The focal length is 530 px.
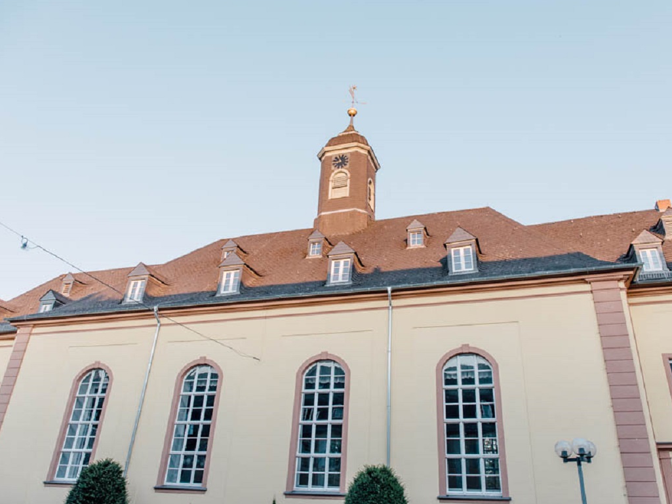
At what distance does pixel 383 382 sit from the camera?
13952mm

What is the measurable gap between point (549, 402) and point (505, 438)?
4.32ft

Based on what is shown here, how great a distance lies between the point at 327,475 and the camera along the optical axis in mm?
13575

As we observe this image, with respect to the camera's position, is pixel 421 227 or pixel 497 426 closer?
pixel 497 426

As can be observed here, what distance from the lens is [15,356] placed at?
747 inches

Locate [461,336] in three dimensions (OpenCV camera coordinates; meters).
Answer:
(3.33, 2.24, 13.92)

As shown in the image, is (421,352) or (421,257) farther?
(421,257)

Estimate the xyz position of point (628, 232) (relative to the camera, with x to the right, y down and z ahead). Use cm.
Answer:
(971, -63, 1723)

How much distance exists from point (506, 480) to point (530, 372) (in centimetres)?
256

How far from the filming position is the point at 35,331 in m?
19.3

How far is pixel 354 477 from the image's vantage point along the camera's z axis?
1304 cm

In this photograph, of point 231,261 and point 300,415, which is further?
point 231,261

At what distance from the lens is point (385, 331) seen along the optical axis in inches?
575

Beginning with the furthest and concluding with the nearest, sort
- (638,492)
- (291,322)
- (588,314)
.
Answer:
(291,322)
(588,314)
(638,492)

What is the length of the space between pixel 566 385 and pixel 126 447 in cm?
1230

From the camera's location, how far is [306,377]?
15001 mm

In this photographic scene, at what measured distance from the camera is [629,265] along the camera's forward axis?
42.0 feet

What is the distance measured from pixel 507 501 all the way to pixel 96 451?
11767 mm

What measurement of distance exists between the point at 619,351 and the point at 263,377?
9346 mm

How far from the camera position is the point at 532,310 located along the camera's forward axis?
44.3 ft

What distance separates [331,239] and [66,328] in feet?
32.2

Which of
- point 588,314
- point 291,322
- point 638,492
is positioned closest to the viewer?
point 638,492

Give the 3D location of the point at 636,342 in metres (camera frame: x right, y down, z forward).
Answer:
(8.08, 2.43, 13.94)
